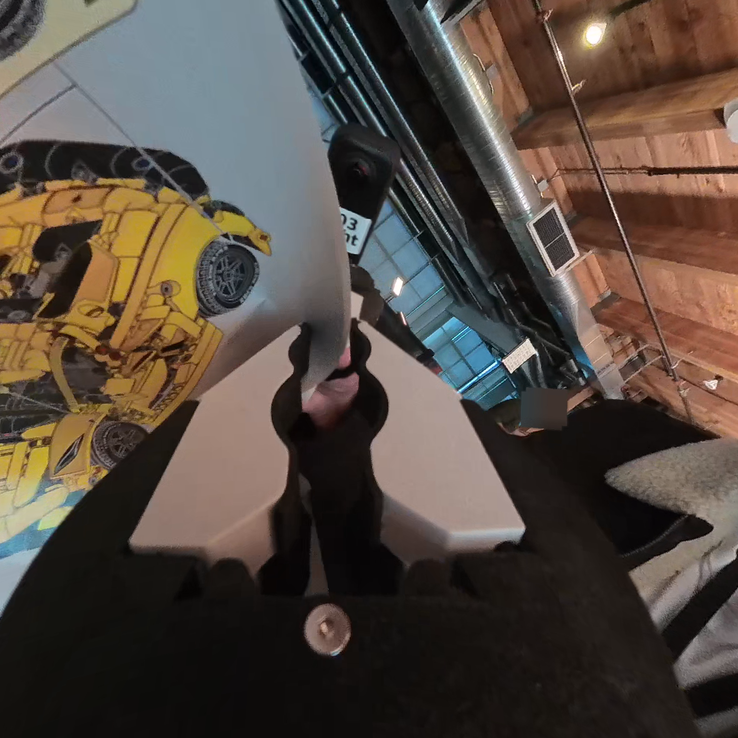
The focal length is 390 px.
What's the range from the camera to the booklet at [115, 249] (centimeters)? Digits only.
10.1
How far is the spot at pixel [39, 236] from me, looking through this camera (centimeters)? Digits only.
9.1
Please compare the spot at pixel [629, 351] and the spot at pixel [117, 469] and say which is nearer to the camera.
spot at pixel [117, 469]
